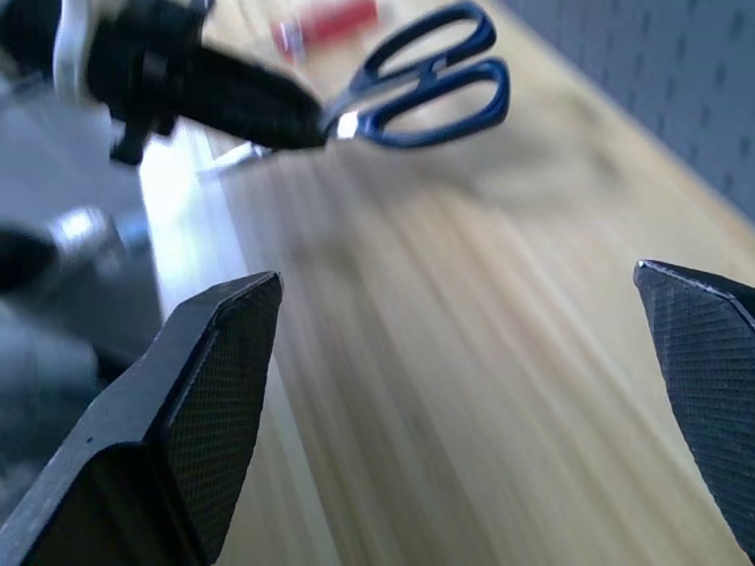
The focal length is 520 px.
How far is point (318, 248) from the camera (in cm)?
28.6
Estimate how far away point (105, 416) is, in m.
0.06
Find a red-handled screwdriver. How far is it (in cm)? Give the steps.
Position in the image: (327, 15)
Edge pixels: (276, 45), (377, 2)
Size in the image = sqrt((377 - 276)^2 + (45 - 2)^2) = 110 px
Real size: about 8.8 cm
Distance = focal length * real size / size in the image = 520 * 8.8 / 110 = 41.6 cm
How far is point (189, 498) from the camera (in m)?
0.06
